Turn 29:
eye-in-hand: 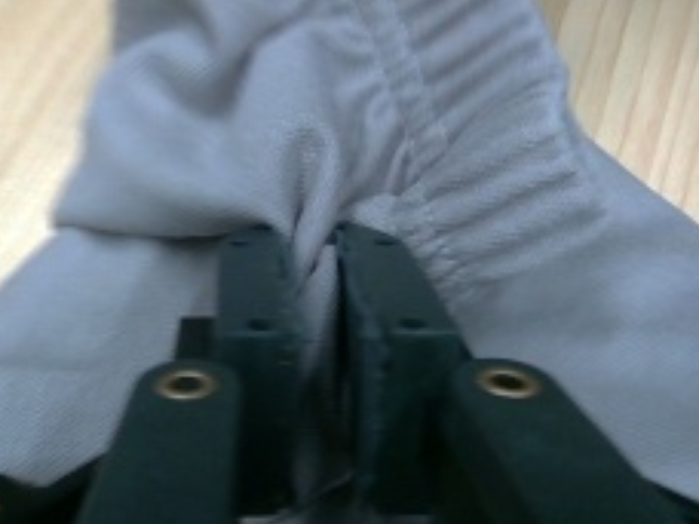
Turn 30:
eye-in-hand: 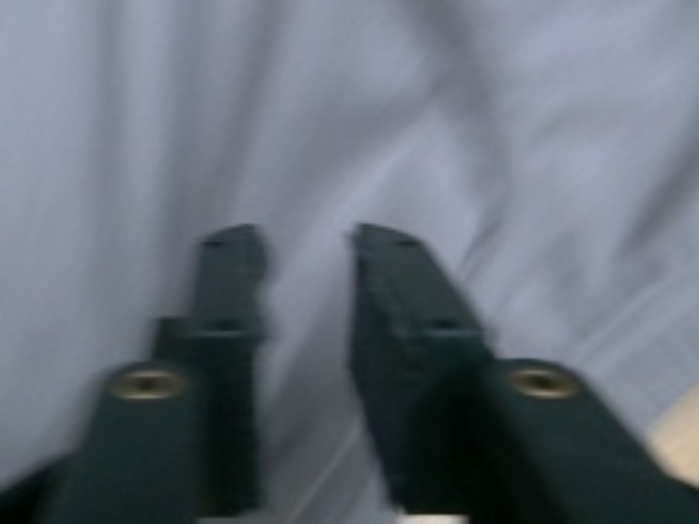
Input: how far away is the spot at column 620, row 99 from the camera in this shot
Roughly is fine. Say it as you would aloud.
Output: One hundred eighty-five millimetres.
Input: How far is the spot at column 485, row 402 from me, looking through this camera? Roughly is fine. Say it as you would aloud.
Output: Seventy-six millimetres.
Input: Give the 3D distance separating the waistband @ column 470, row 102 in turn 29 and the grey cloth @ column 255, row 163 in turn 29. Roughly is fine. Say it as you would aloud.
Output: Fifty millimetres.
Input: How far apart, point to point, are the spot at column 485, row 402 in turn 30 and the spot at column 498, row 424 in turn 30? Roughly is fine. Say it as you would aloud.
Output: Four millimetres.
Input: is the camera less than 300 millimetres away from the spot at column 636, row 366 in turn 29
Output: Yes.
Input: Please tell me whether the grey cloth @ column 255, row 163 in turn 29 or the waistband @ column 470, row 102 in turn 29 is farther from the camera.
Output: The waistband.
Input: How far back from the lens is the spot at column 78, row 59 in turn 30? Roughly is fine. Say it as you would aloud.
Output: One hundred sixty-one millimetres.
